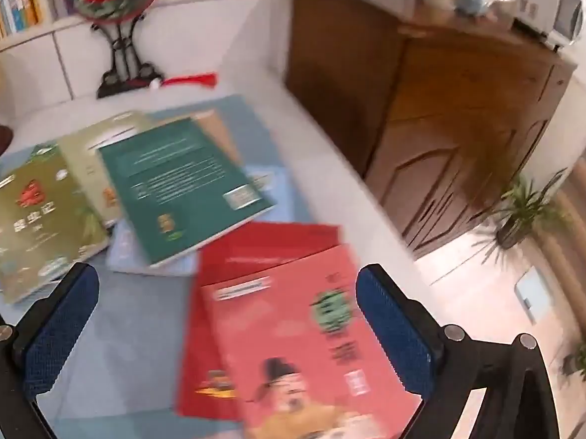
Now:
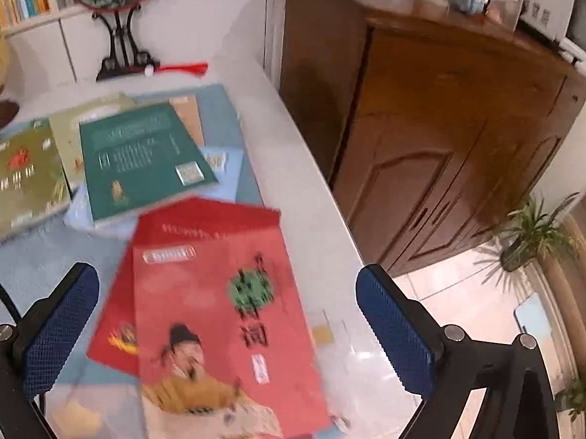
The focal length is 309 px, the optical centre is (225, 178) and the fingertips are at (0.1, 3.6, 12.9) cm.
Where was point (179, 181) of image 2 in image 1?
[229, 206]
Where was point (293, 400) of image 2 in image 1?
[390, 403]
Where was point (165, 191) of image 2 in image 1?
[219, 219]
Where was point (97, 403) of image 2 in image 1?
out of view
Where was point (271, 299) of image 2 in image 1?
[354, 315]
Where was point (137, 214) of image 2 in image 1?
[195, 248]
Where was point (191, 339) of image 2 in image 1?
[287, 371]
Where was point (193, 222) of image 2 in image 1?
[258, 249]
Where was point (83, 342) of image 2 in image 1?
[167, 396]
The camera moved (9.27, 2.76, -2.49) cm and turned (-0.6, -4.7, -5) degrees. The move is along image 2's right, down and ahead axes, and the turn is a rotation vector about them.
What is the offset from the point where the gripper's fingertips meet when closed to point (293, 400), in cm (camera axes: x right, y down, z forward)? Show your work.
Same point in image 1: (390, 403)
Lens distortion: too large to triangulate
Depth ≈ 21.9 cm
Right of the camera ≈ 6.1 cm
Down from the camera ≈ 20.0 cm
Offset = (right, down, depth) − fingertips = (6.1, 20.0, 21.9) − (0.1, 3.6, 12.9) = (6.0, 16.4, 9.0) cm
Is that point where the fingertips would close? no
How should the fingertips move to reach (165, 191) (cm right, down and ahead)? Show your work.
Same point in image 1: (219, 219)
Lens distortion: small
Corrected for the turn = (219, 219) rotated by (0.6, 4.7, 5) degrees = (241, 216)
Disparity in x = 241 − 165 = 76 px
Pixels from centre = 241 − 225 = 16 px
Depth = (focal length × move right − pixels from centre × move ahead) / disparity = (309 × 9.27 − 16 × (-2.49)) / 76 = (2864.43 − (-39.84)) / 76 = 2904.27 / 76 = 38.2 cm
Right of the camera = (x − centre x) × depth / focal length = (165 − 225) × 38.2 / 309 = -7.4 cm
Down from the camera = (y − centre y) × depth / focal length = (191 − 178) × 38.2 / 309 = 1.6 cm
Offset = (right, down, depth) − fingertips = (-7.4, 1.6, 38.2) − (0.1, 3.6, 12.9) = (-7.5, -2.0, 25.3) cm
Is that point where the fingertips would close? no
